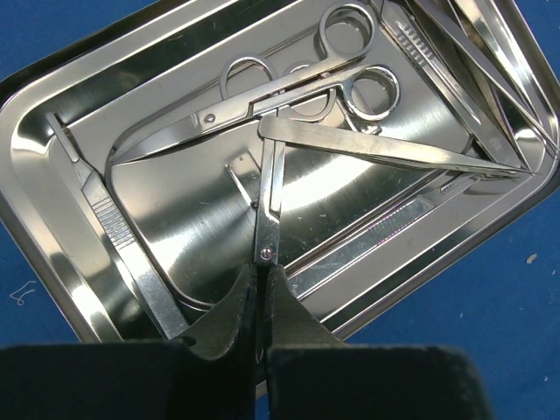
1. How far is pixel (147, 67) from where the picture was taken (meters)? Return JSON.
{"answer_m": 0.15}
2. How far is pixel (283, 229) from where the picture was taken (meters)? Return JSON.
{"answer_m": 0.16}
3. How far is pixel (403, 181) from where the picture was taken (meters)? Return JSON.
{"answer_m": 0.16}
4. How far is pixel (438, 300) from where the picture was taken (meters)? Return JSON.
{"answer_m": 0.16}
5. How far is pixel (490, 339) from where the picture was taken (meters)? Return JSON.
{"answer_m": 0.16}
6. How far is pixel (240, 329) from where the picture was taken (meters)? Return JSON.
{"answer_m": 0.08}
